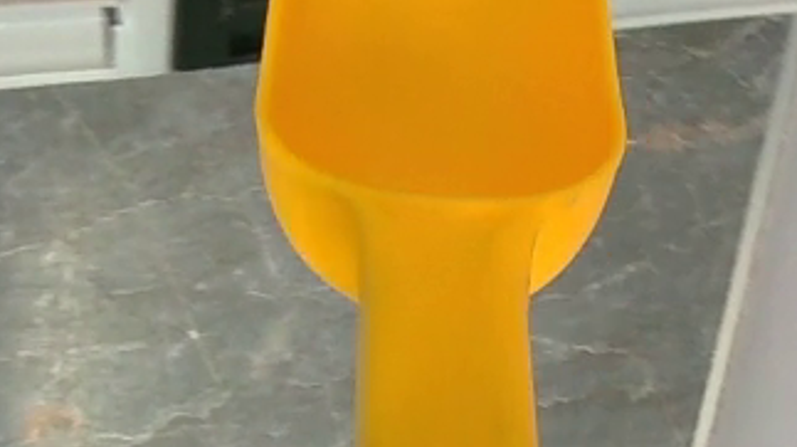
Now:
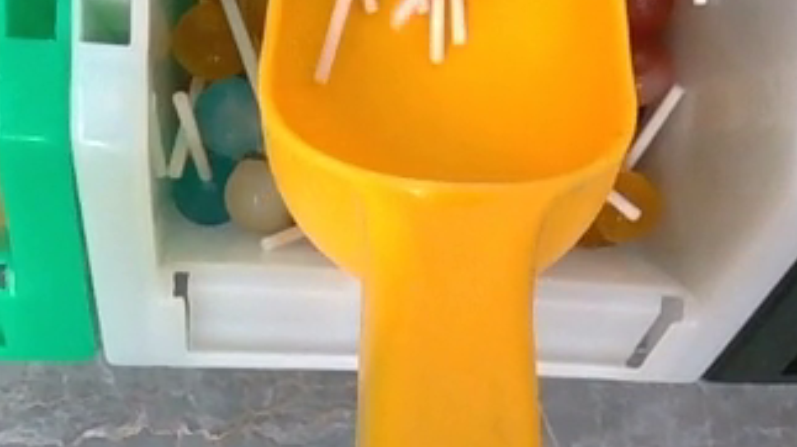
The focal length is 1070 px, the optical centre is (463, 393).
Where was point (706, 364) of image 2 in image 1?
[165, 56]
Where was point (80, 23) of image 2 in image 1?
out of view
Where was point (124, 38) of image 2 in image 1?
out of view
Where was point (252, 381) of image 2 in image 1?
out of view
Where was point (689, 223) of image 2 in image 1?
out of view
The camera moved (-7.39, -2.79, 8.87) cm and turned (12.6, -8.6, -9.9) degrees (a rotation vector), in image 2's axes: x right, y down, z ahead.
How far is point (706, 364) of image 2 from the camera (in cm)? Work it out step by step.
Same point in image 1: (165, 56)
Lens distortion: small
Corrected for the turn = (165, 56) rotated by (-12.6, 8.6, 9.9) degrees = (380, 277)
Disparity in x = 380 - 706 = -326 px
Pixels from centre = 380 - 463 = -83 px
Depth = (focal length × move right - pixels from centre × move ahead) / disparity = (1070 × (-7.39) - (-83) × 8.87) / (-326) = (-7907.3 - (-736.21)) / (-326) = -7171.09 / (-326) = 22.0 cm
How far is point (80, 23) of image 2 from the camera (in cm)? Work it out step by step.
Same point in image 1: out of view, so can't triangulate
Estimated depth ≈ 14.4 cm
